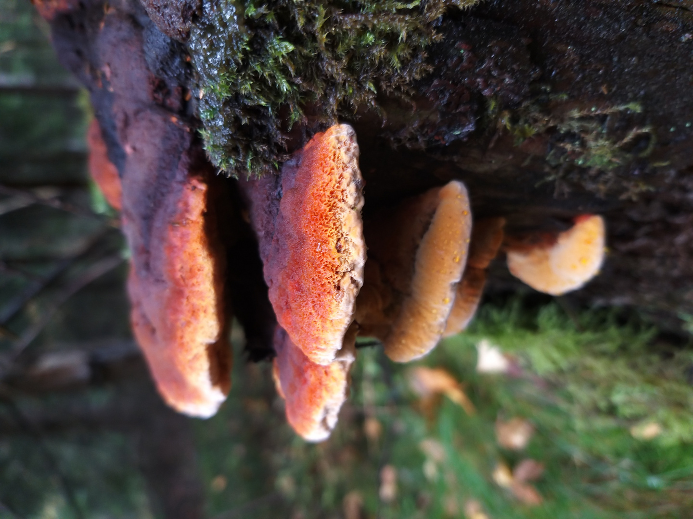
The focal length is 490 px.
Can you tell if the fungus cap at x=182, y=302 is closer to the camera than the dry leaf on ground at x=439, y=386? Return a boolean. True
I'd like the distance from the camera to the pale yellow bracket fungus at x=434, y=276. 118 millimetres
Ranking the mushroom growing on log at x=314, y=240 and the spot at x=161, y=182 by distance from the camera, which comes out farther? The spot at x=161, y=182
